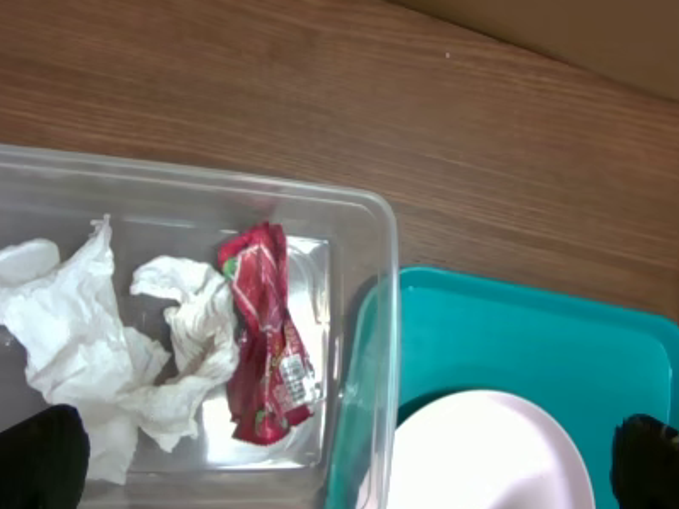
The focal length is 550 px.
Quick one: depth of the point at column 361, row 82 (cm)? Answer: ~43.7 cm
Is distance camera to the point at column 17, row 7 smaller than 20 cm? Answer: no
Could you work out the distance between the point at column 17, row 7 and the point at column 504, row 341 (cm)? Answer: ~42.9 cm
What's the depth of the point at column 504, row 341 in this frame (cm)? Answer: ~43.5 cm
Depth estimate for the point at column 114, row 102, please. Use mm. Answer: ~387 mm
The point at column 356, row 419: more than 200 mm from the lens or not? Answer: yes
